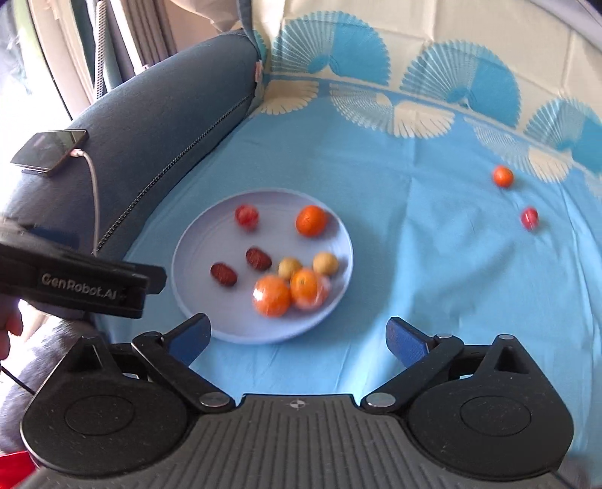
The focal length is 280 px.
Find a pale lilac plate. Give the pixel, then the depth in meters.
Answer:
(202, 240), 0.325 meters

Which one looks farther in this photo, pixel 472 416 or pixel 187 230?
pixel 187 230

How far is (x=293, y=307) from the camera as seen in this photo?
27.5 centimetres

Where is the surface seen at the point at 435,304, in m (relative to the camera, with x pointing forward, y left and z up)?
(0.268, -0.143, -0.055)

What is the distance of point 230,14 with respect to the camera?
512 mm

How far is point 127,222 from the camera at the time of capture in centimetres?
33.0

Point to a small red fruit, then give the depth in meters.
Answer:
(529,218), 0.303 meters

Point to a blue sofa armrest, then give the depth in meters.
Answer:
(169, 112), 0.361 meters

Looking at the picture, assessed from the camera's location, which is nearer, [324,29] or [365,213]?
[365,213]

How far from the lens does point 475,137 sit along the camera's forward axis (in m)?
0.441

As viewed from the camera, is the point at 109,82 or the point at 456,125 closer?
the point at 456,125

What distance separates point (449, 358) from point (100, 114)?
45.5 centimetres

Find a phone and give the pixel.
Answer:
[51, 150]

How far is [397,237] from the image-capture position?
33.1 cm

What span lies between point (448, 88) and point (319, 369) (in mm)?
572

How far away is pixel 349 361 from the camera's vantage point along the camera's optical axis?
247mm

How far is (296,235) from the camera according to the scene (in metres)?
0.329

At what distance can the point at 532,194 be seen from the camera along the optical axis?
0.352 metres

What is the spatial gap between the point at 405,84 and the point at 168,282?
567 millimetres

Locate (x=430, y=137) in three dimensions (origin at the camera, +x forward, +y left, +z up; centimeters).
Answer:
(44.8, -24.3, 21.2)

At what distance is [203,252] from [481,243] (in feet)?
1.143
